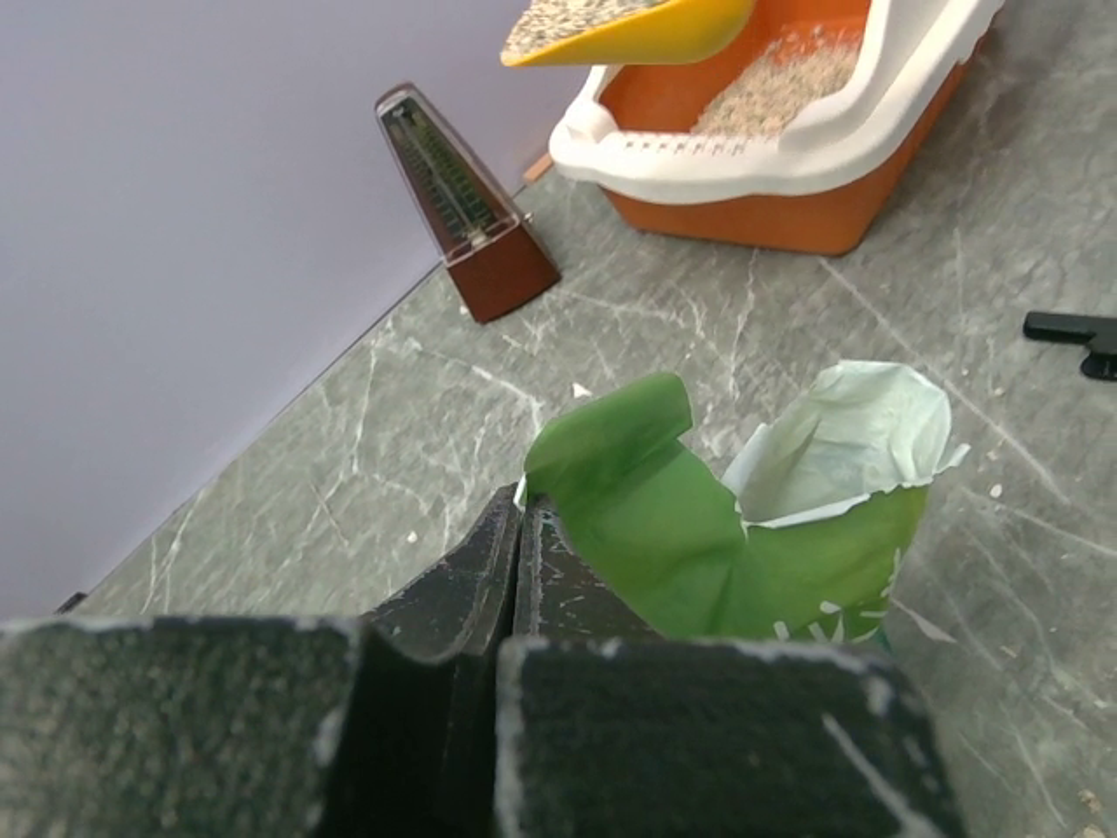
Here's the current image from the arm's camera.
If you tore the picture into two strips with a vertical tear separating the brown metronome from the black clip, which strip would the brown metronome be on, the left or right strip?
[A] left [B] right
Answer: A
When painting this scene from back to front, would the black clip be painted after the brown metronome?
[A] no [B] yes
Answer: B
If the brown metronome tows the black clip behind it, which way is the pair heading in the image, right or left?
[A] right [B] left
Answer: B
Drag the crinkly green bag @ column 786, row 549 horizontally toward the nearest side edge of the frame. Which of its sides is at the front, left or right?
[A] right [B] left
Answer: A
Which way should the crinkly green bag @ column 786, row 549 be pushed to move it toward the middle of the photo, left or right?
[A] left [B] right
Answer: A
